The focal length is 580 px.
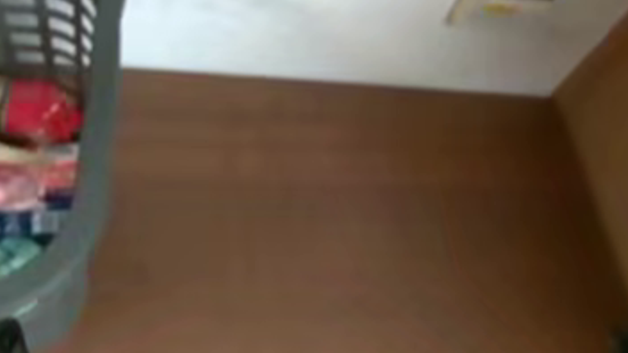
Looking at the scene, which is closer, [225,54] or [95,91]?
[95,91]

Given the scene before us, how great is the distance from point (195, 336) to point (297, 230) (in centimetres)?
15.8

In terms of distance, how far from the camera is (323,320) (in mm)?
619

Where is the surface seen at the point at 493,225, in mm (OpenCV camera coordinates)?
(223, 60, 724)

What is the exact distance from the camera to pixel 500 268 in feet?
2.285

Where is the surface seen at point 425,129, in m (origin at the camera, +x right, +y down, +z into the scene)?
(0.150, -0.064, 0.774)

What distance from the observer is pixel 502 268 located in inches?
27.44

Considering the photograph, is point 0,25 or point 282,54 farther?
point 282,54

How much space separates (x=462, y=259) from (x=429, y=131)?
0.181 metres

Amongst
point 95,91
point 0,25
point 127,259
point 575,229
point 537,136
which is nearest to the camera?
point 95,91

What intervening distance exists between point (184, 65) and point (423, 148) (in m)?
0.326

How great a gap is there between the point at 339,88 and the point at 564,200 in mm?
334

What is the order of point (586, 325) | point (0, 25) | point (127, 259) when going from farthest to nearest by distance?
point (586, 325), point (127, 259), point (0, 25)

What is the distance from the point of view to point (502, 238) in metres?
0.718

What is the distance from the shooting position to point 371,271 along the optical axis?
657 mm

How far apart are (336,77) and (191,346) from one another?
384 millimetres

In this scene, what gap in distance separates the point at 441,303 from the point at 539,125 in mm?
328

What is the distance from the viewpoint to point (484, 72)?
782mm

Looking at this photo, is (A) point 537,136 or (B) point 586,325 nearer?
(B) point 586,325

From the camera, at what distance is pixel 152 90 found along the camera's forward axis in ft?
2.328

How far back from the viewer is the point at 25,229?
19.63 inches

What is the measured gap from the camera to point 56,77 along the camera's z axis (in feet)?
1.810

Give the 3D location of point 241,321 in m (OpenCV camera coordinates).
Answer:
(-0.073, 0.147, 0.599)
